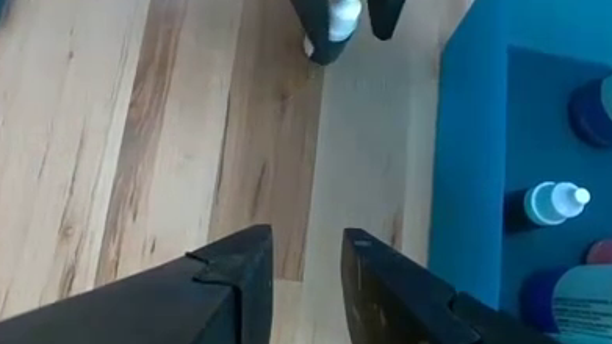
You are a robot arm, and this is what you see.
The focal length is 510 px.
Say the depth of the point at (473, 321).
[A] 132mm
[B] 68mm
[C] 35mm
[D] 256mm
[B]
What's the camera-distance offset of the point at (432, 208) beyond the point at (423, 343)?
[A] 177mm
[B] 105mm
[A]
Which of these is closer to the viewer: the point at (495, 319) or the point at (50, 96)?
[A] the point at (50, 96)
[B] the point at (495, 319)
[B]
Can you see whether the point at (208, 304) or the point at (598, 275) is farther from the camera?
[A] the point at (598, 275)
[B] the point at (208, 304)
[A]
